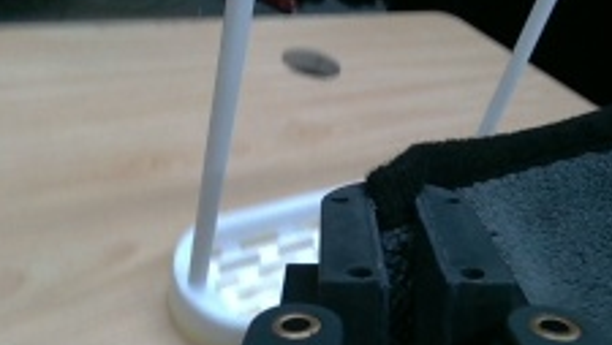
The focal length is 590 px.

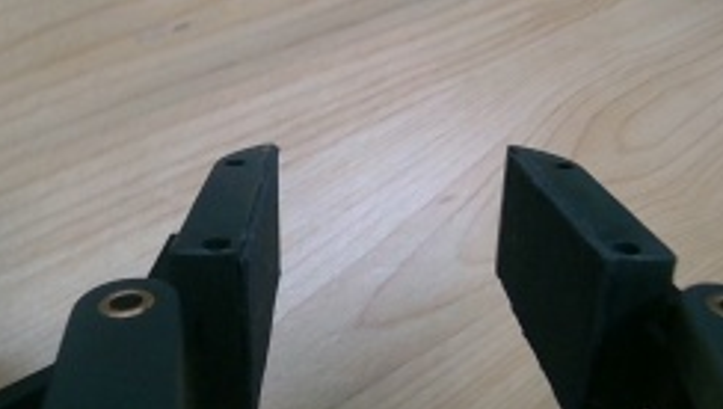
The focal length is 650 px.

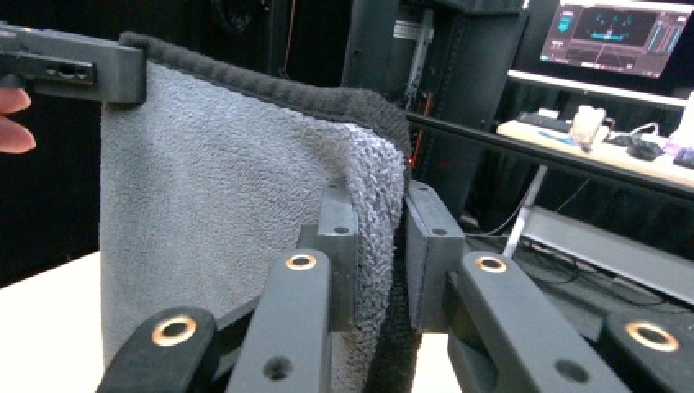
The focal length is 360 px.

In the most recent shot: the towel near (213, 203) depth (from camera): 5.5 inches
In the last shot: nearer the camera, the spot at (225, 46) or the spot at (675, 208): the spot at (225, 46)
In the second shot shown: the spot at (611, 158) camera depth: 7.4 inches
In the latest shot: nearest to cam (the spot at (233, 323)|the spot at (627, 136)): the spot at (233, 323)
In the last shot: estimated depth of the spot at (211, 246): 5.6 inches
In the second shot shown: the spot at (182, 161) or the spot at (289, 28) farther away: the spot at (289, 28)
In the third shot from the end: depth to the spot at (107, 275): 10.6 inches
